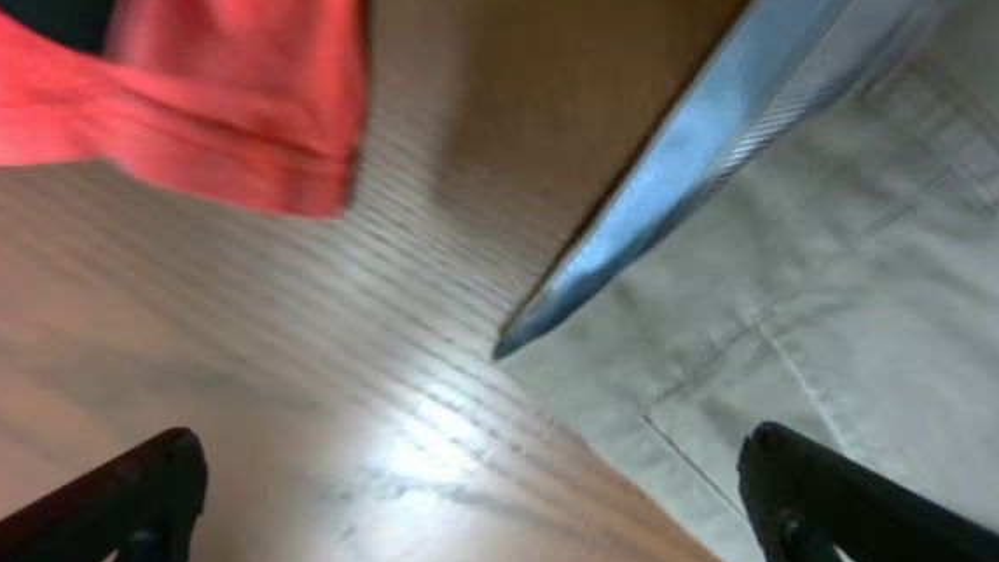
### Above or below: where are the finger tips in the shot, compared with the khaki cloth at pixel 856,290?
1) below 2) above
1)

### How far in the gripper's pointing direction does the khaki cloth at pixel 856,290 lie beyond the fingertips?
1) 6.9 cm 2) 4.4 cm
1)

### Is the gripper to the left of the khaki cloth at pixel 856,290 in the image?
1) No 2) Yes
2)

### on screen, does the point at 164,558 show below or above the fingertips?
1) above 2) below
2)

